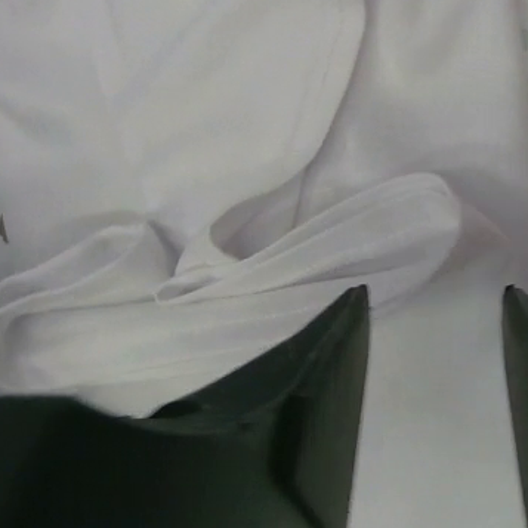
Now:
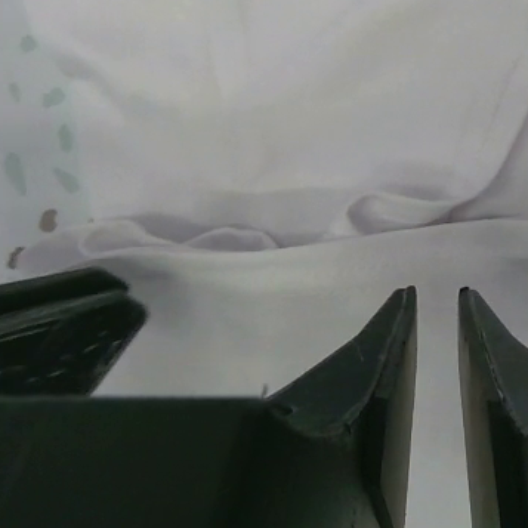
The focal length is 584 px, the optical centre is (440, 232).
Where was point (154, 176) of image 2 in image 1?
[51, 173]
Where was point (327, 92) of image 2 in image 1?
[185, 74]
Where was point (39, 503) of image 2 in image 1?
on the gripper
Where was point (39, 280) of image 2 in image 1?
moved
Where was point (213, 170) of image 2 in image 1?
[100, 159]
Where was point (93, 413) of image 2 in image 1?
on the gripper
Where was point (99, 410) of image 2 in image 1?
on the gripper
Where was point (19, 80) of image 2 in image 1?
out of view
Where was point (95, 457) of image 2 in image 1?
on the gripper
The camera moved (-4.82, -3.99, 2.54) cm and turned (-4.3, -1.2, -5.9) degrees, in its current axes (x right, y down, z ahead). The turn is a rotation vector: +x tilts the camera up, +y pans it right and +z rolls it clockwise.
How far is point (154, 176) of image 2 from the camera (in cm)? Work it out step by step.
In image 1: (51, 173)
Lens distortion: too large to triangulate
Depth by eye: about 22.6 cm
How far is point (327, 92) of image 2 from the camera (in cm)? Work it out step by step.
In image 1: (185, 74)
Lens distortion: small
With the camera's turn undone = (185, 74) rotated by (4.3, 1.2, 5.9) degrees = (213, 2)
Disparity in x = 213 - 327 = -114 px
Pixels from centre = 213 - 440 = -227 px
Depth = (focal length * move right - pixels from centre * move ahead) / disparity = (584 * (-4.82) - (-227) * 2.54) / (-114) = (-2814.88 - (-576.58)) / (-114) = -2238.3 / (-114) = 19.6 cm
